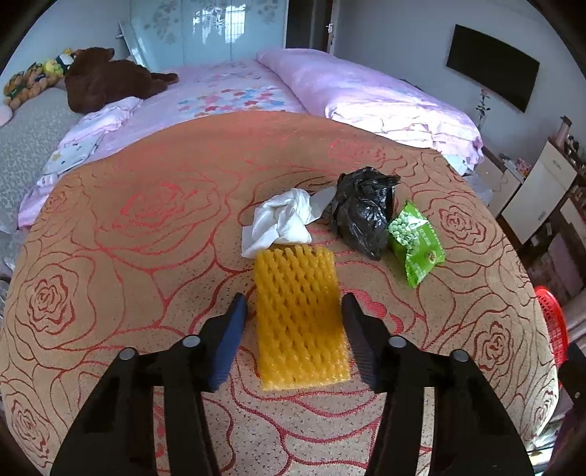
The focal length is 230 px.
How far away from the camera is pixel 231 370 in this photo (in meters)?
0.10

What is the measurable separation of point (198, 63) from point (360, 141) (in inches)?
134.99

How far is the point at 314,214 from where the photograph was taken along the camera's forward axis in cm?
14.9

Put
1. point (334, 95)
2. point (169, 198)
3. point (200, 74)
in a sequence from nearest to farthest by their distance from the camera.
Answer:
point (169, 198) → point (334, 95) → point (200, 74)

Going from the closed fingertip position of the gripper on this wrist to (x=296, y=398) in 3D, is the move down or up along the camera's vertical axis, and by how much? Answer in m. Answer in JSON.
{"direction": "down", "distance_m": 0.045}

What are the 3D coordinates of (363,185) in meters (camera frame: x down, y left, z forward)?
(-0.034, -0.041, 0.122)

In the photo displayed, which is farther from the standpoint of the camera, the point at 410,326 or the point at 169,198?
the point at 169,198

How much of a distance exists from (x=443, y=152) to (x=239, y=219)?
84.9cm

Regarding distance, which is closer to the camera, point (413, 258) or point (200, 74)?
point (413, 258)

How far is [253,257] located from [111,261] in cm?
11.3

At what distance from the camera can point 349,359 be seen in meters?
0.11

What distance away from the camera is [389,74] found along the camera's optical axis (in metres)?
2.07

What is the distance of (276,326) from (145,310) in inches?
3.31

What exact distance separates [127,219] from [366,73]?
110.4cm

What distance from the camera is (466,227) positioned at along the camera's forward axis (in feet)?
0.62

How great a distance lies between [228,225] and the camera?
161mm

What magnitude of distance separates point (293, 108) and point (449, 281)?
0.71m

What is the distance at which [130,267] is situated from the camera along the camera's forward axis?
0.13 metres

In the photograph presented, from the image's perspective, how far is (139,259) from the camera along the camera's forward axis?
135 mm

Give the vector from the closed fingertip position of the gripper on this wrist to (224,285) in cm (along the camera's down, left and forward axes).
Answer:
(-0.9, 4.1, 0.2)

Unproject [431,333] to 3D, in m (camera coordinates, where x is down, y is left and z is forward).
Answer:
(0.060, -0.093, 0.123)

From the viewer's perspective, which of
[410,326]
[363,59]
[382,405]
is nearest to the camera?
[382,405]

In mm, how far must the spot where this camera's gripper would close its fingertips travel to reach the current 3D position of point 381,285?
61

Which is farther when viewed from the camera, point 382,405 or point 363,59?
point 363,59

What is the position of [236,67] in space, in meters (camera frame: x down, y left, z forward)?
(-1.326, 0.428, 1.277)

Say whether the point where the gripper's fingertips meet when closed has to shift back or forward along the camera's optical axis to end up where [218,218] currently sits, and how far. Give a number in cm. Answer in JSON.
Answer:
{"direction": "forward", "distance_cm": 3.4}

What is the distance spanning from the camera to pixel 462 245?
0.17 metres
